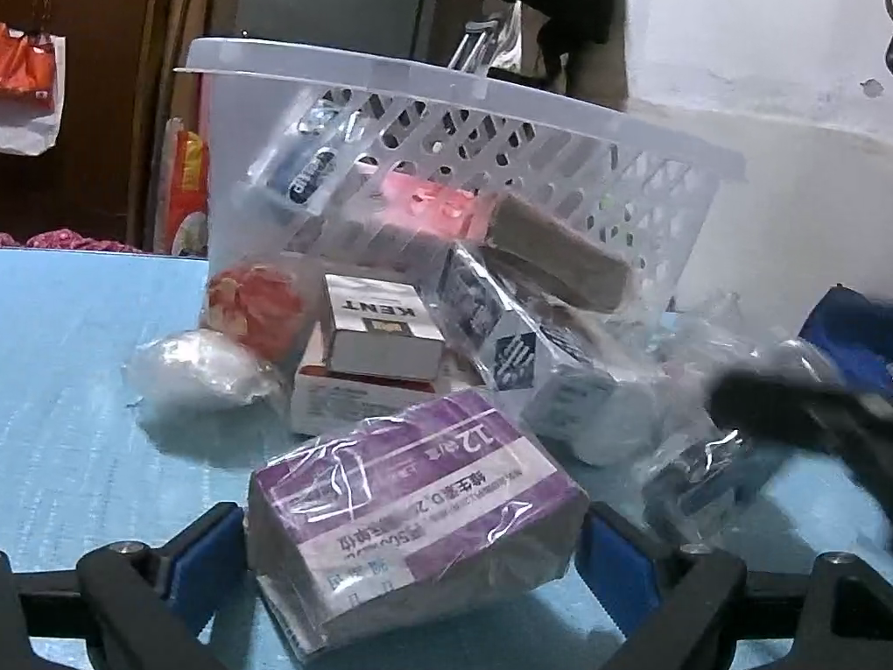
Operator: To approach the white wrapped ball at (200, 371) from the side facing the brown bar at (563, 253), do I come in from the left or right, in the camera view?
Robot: right
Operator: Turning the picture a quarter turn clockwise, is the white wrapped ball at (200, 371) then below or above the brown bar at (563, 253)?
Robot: above
